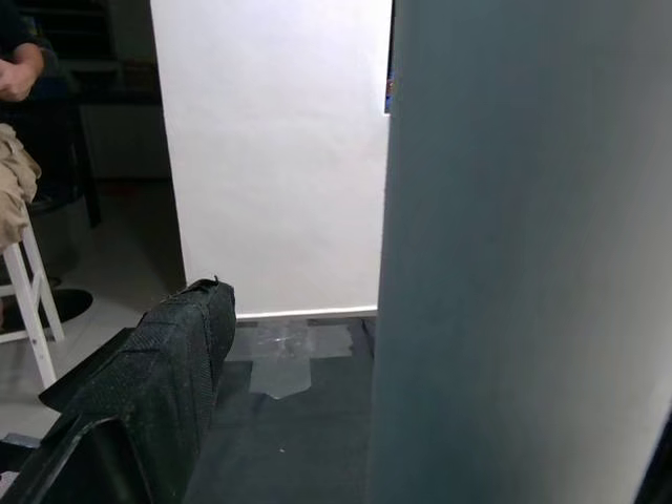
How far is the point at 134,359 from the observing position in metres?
0.069

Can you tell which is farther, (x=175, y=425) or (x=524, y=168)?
(x=175, y=425)

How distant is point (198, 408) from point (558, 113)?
75 mm

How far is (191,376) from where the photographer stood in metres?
0.077

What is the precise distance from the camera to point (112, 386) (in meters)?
0.064

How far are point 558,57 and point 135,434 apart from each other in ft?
0.232

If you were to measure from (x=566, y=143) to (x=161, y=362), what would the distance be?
0.065 metres

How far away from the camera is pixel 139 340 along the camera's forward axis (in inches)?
2.88

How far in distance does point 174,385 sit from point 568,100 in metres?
0.069

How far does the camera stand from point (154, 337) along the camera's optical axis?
7.3 cm

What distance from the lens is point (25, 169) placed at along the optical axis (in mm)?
1076

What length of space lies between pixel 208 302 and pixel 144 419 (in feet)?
0.094

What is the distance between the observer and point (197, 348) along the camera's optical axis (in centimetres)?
8.0

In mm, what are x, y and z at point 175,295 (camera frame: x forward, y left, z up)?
(92, 35, -11)

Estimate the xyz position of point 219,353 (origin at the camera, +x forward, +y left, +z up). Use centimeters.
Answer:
(9.1, 2.5, -2.3)

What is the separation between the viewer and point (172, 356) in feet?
0.236

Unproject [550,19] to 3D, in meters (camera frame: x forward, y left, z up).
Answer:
(0.035, -0.018, 0.019)

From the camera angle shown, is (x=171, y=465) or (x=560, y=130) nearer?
(x=560, y=130)

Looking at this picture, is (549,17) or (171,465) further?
(171,465)

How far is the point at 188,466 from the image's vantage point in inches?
2.85
